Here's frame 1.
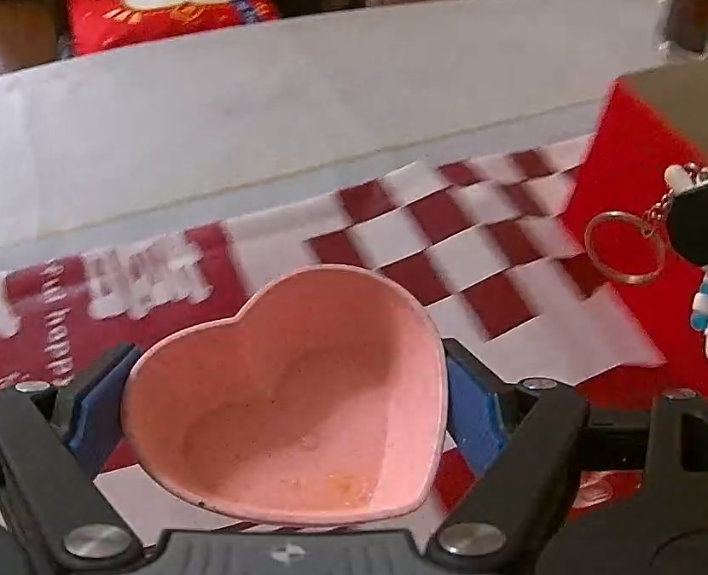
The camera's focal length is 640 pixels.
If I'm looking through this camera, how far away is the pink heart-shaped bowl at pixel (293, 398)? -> 5.9 inches
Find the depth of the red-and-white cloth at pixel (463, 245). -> 13.5 inches
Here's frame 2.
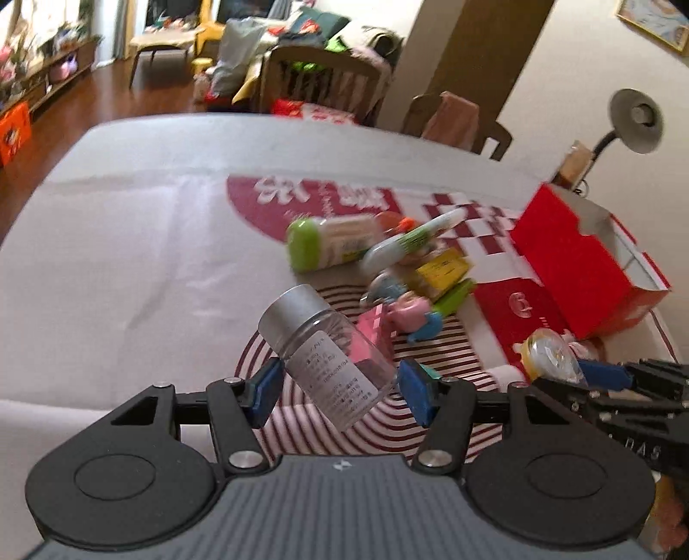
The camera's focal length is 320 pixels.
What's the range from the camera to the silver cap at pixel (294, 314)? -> 5.6 inches
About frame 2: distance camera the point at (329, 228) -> 10.6 inches
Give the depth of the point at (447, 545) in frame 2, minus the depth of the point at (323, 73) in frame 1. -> -16.3 inches
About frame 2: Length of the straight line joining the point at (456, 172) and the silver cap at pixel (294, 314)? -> 20.1 inches
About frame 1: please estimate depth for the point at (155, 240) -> 13.1 inches
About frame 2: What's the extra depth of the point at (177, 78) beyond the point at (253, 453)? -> 89.1 inches
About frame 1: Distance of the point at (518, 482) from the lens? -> 3.0 inches
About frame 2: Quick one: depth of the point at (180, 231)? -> 10.8 inches
